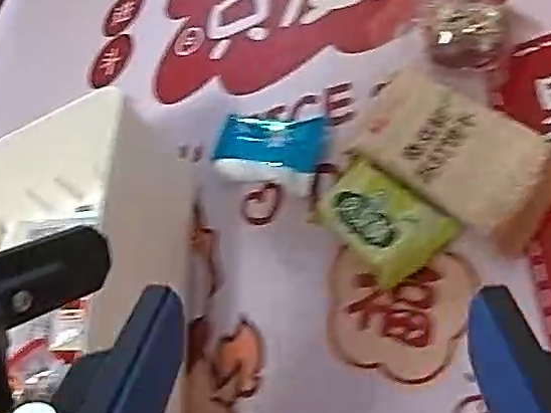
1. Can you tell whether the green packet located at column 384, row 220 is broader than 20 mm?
yep
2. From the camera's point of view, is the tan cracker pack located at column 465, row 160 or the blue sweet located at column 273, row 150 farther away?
The blue sweet sits farther back.
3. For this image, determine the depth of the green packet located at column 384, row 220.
Close to 31.0 cm.
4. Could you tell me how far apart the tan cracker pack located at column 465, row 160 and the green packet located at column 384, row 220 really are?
I get 5.2 cm.
